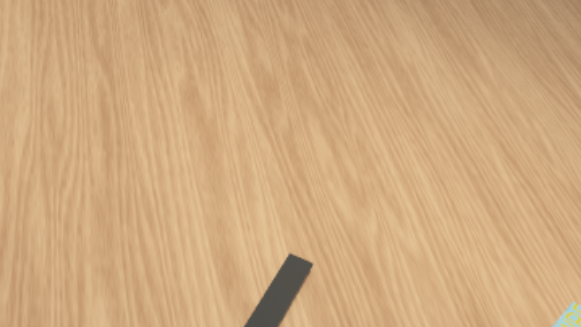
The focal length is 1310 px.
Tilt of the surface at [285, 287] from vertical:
89°
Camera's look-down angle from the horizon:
26°
